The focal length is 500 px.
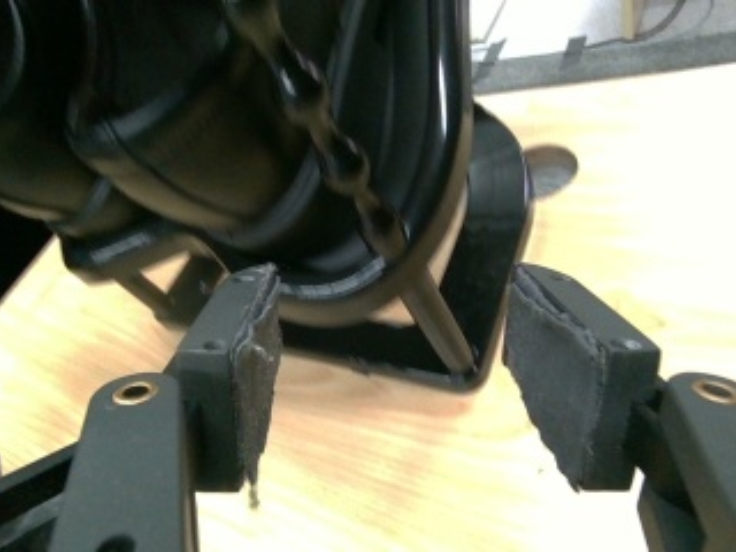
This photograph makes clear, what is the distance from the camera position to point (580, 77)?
1375 mm

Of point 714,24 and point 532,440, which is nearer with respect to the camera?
point 532,440

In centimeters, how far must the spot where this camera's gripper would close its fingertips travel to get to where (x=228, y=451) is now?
5.1

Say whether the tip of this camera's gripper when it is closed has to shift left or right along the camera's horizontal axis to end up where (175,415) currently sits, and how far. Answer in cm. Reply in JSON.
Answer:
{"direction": "left", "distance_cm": 3.0}

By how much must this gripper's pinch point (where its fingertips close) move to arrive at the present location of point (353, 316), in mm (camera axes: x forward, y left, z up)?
(87, 12, -10)

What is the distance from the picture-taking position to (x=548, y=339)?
85mm

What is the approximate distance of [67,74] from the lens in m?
0.226

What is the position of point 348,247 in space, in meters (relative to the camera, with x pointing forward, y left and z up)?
(0.198, 0.008, 0.011)

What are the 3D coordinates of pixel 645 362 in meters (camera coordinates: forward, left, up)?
(0.070, -0.038, -0.012)

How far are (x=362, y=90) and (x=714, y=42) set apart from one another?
143.8 cm

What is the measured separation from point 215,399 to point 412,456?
0.647 ft

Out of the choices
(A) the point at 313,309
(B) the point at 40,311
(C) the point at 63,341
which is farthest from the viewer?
(B) the point at 40,311

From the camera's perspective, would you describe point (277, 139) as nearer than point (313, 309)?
Yes

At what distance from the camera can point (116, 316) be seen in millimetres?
436

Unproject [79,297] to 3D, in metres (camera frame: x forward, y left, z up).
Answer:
(0.485, 0.287, -0.022)

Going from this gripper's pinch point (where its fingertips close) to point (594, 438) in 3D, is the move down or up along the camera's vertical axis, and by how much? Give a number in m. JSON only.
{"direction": "down", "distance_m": 0.017}

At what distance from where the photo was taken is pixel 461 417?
0.821 ft

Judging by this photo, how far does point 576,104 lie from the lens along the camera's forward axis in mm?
348

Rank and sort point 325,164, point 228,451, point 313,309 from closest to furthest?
point 228,451
point 325,164
point 313,309

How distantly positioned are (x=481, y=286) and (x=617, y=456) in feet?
0.678

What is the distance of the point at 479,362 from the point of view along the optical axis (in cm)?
25.4

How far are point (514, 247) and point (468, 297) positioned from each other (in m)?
0.041

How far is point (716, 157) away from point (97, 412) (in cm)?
32.1

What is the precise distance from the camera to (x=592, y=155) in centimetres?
31.5

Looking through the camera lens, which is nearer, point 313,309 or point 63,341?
point 313,309

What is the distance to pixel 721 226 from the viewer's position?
0.253 m

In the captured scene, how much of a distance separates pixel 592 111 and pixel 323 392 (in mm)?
255
